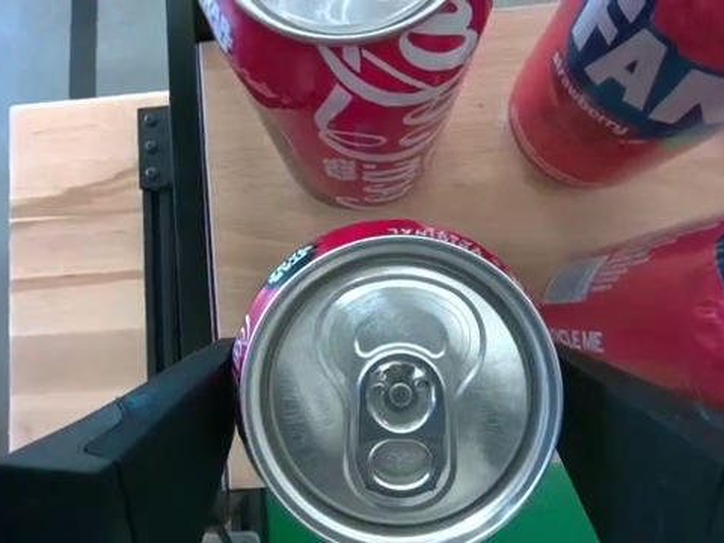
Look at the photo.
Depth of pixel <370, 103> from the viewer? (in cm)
10.4
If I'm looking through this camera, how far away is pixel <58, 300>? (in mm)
359
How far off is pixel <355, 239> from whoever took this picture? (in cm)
8.6
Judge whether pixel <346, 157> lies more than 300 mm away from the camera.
no
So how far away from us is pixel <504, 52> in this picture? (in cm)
21.2
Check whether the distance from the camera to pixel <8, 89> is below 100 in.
yes
